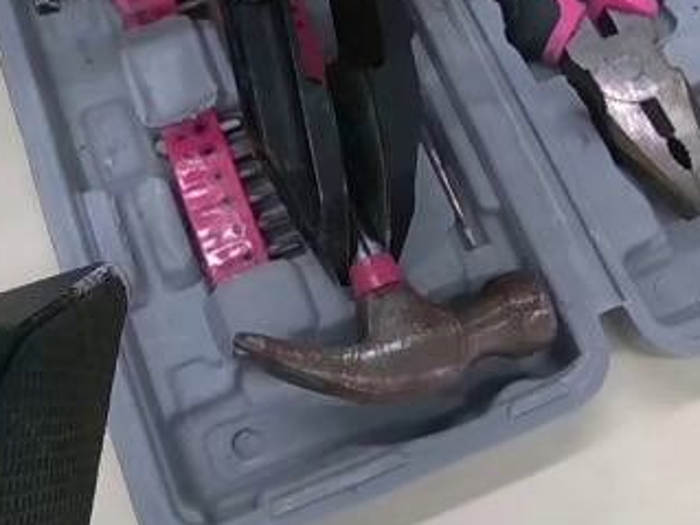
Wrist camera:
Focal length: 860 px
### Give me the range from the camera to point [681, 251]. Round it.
22 cm

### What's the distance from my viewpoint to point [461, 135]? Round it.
23 cm

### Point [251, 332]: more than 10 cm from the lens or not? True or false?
true

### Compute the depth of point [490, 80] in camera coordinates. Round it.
23 cm

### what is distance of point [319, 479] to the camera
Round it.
20 cm

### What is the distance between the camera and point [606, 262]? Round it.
22 cm

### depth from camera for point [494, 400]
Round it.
21 cm

